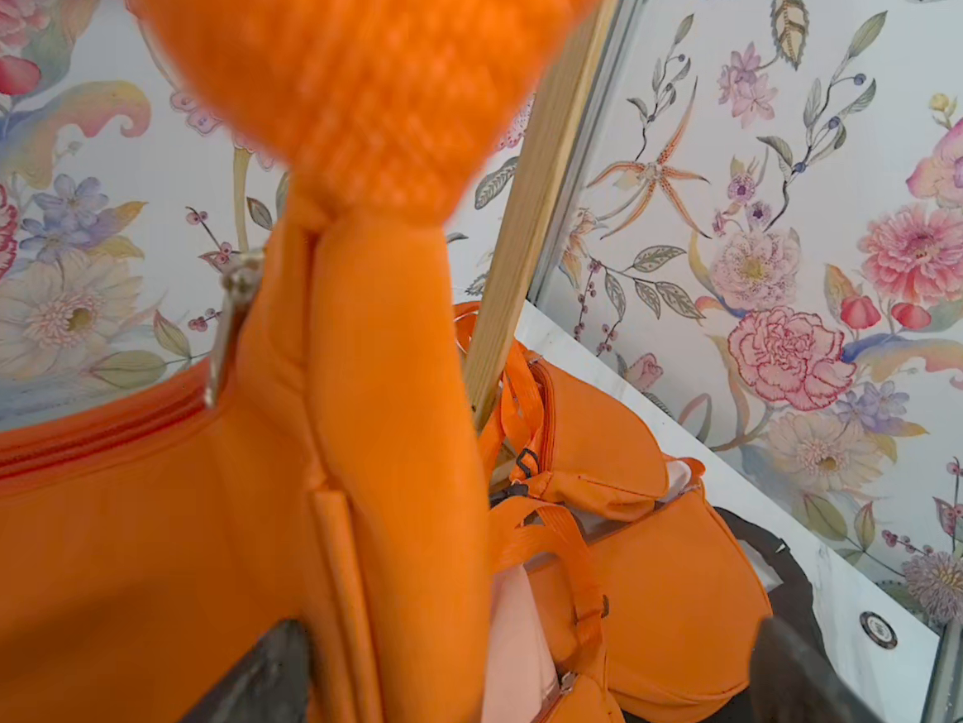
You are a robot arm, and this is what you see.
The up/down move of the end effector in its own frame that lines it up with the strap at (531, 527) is 10.2 inches down.
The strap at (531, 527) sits 15.3 inches from the gripper's fingertips.
